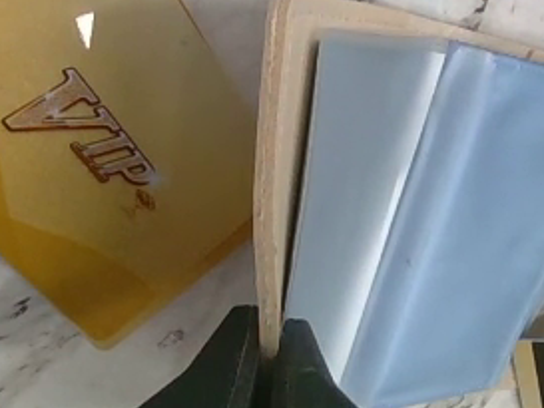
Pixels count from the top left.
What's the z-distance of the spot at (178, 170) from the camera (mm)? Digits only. 156
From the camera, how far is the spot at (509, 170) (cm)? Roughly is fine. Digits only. 19
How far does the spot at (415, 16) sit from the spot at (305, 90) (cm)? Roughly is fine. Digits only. 4
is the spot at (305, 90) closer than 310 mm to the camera yes
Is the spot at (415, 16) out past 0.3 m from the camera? no
